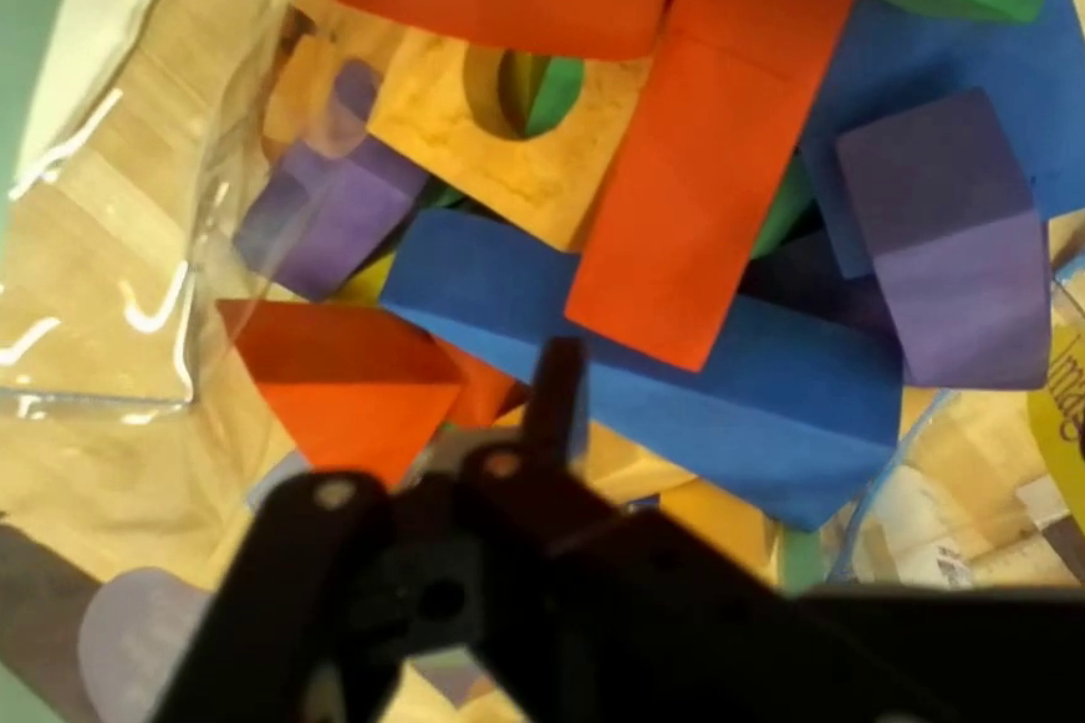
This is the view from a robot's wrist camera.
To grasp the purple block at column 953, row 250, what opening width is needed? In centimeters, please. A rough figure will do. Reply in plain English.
The true width of the purple block at column 953, row 250 is 4 cm.
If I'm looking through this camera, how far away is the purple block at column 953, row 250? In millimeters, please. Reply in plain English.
In camera coordinates, the purple block at column 953, row 250 has a depth of 203 mm.
